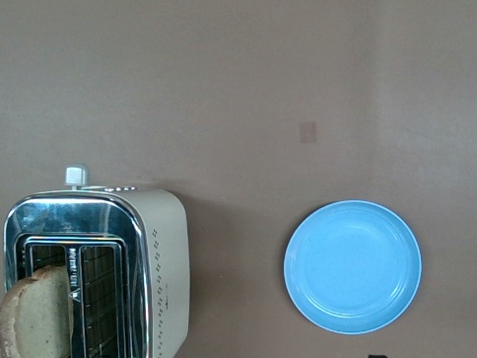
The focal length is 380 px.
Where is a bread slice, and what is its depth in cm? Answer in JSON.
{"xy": [35, 321], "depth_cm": 37.9}
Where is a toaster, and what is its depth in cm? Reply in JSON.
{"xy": [118, 239], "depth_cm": 38.9}
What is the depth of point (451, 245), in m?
0.567
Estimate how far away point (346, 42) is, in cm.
53.6
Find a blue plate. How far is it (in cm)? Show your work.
Pixel: (353, 266)
Edges: (284, 267), (421, 267)
Apparent span = 421 − 284 = 137 px
True span ≈ 19.7 cm
Depth = focal length × true span ÷ apparent span = 380 × 19.7 ÷ 137 = 54.6 cm
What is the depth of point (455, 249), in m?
0.568
